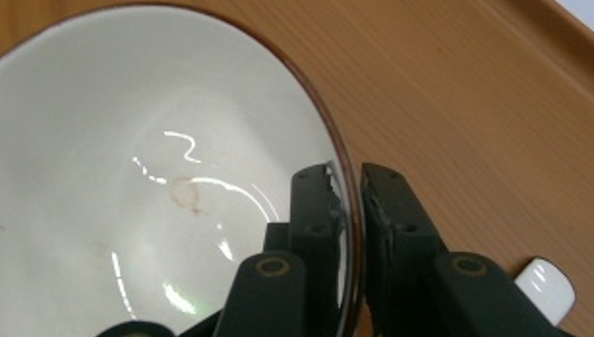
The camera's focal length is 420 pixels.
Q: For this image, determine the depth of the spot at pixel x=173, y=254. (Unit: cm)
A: That's 14 cm.
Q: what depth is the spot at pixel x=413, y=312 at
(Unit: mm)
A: Close to 74 mm.
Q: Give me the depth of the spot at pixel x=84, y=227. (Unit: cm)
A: 13 cm.
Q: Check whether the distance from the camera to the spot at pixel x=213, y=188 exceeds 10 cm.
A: Yes.
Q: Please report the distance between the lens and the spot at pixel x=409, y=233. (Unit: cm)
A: Roughly 7 cm.
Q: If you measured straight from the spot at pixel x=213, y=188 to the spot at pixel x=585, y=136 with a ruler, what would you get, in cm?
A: They're about 13 cm apart.
